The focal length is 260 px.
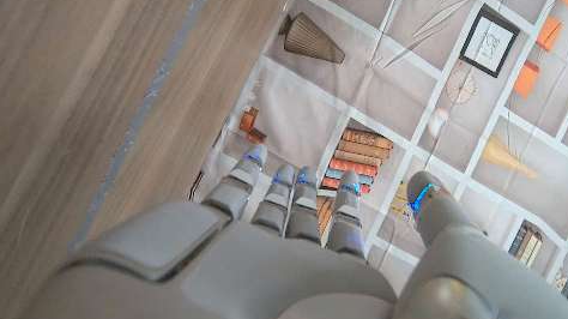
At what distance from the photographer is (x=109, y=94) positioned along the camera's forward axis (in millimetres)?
215

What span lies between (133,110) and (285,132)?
0.29 meters

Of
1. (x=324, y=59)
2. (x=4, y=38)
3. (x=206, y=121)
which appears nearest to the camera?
(x=4, y=38)

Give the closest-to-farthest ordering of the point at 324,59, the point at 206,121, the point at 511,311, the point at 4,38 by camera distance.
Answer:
the point at 511,311
the point at 4,38
the point at 206,121
the point at 324,59

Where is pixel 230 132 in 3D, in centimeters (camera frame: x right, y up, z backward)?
(-9.5, 4.5, -50.4)

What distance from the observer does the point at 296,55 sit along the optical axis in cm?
50.7

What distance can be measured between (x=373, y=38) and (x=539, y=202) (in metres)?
0.48

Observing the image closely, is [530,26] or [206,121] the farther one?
[530,26]

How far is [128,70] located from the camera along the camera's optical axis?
0.22 metres

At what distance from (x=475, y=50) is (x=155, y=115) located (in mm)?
577

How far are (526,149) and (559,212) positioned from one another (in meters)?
0.16

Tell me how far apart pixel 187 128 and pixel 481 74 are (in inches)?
21.74

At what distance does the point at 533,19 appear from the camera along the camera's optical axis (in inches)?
19.85

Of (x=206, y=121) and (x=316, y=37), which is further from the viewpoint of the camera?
(x=316, y=37)

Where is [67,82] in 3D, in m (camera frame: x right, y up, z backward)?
(-0.130, 0.043, -0.179)

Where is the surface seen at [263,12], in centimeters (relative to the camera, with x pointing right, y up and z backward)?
(-3.0, 21.0, -43.3)

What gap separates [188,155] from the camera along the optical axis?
411 millimetres

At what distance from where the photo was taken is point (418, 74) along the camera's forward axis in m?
0.50

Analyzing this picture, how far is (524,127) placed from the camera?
0.51 m

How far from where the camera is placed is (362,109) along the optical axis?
50.4 cm

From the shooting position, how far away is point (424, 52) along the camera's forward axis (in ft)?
1.65

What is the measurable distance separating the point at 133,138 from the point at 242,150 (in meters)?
0.24

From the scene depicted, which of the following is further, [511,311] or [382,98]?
[382,98]
